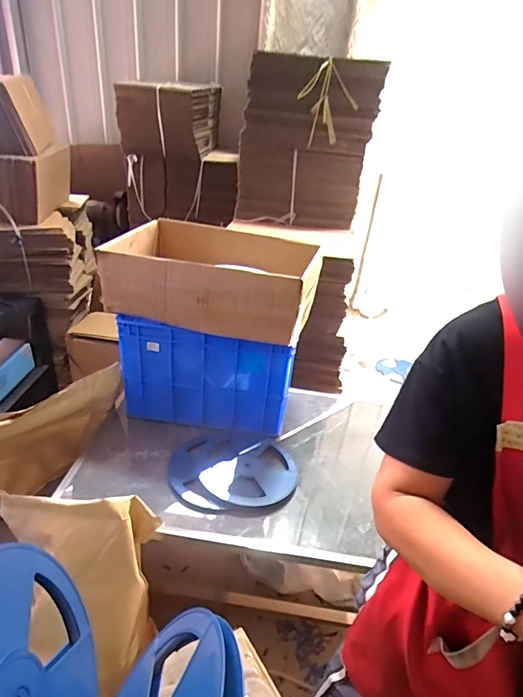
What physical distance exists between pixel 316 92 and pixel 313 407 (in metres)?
1.145

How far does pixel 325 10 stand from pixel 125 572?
217.3 cm

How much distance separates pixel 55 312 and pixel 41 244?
290mm

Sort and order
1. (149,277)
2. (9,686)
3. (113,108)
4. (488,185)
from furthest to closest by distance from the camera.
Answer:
(488,185), (113,108), (149,277), (9,686)

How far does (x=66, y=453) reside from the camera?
67.95 inches

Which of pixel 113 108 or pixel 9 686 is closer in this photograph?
pixel 9 686

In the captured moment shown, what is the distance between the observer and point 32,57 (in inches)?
69.19

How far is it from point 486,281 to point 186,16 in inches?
74.60

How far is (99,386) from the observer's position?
1.382m

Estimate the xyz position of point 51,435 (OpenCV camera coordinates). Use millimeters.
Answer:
(-716, 297, 1444)

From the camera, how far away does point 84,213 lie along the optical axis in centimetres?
205.3

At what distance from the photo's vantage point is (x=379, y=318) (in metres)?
2.634

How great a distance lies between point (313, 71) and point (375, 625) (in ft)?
5.579

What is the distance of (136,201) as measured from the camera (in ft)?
7.391

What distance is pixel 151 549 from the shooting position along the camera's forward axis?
1426mm

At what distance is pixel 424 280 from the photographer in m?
2.541

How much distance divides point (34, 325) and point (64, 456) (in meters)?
0.557

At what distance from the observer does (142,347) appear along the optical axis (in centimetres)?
137.3

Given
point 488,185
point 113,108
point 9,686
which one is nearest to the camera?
point 9,686

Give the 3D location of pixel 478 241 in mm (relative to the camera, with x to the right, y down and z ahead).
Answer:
(1148, -557, 2406)

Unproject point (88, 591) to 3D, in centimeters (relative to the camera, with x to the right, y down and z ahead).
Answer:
(-39.9, 56.2, 95.9)

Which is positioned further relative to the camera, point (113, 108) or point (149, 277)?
point (113, 108)

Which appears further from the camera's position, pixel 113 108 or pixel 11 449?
pixel 113 108
